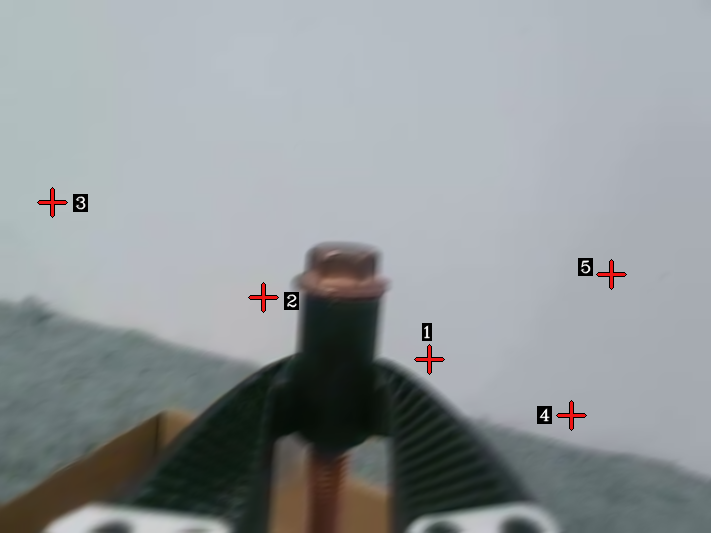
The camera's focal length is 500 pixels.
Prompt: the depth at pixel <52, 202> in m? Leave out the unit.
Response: 0.476

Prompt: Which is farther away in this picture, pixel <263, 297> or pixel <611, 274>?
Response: pixel <263, 297>

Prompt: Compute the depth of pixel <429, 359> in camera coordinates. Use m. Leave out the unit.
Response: 0.427

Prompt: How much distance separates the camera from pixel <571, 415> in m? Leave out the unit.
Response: 0.409

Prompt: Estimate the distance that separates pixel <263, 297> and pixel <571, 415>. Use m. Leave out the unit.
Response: 0.278

